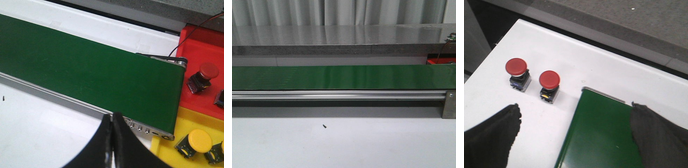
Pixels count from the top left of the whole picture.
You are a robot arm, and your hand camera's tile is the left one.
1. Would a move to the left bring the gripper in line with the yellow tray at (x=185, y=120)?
no
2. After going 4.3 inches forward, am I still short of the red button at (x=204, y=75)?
yes
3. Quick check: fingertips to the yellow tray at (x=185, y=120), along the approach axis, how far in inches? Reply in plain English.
Roughly 8.9 inches.
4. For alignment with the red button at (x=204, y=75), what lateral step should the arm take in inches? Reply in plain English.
Roughly 7.3 inches right.
